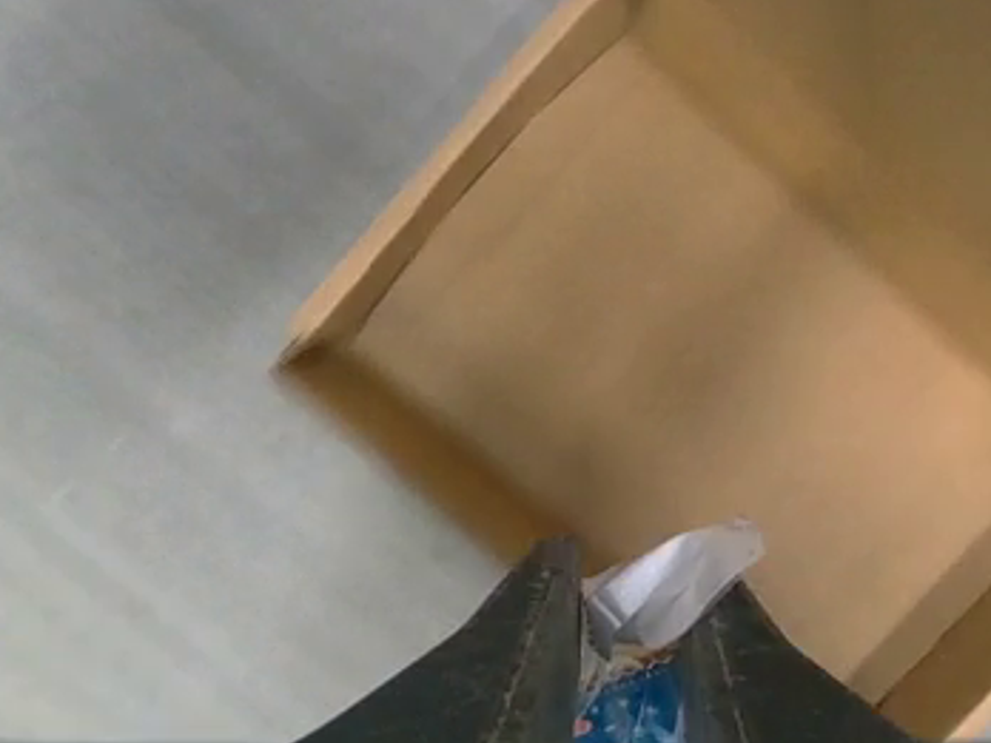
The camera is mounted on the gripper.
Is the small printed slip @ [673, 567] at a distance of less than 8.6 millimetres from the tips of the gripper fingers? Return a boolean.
False
